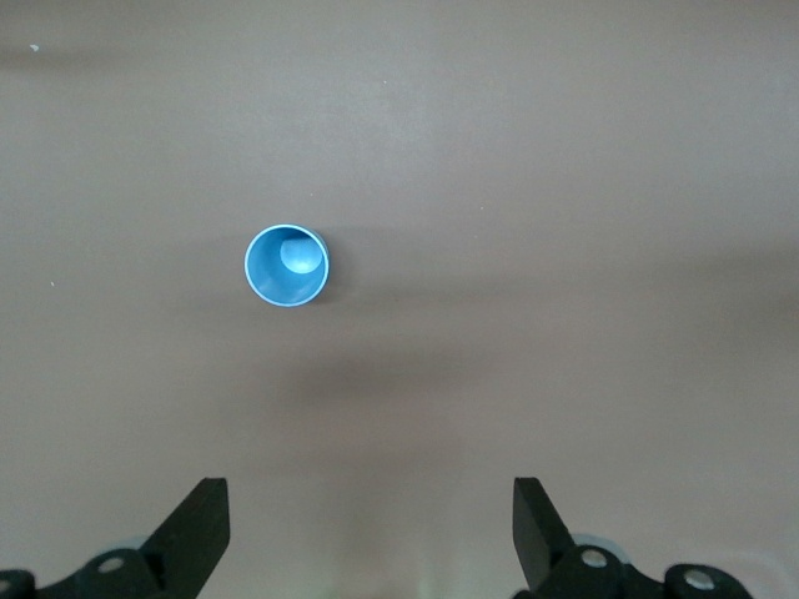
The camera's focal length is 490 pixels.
sideways alignment to the small grey-blue plastic cup at pixel (287, 258) (mm; positive means right) = -124
Image-frame vertical shift to point the gripper at the small grey-blue plastic cup at pixel (287, 258) = up
the small grey-blue plastic cup at pixel (287, 258) ahead of fingertips along the approach axis (mm) = 404
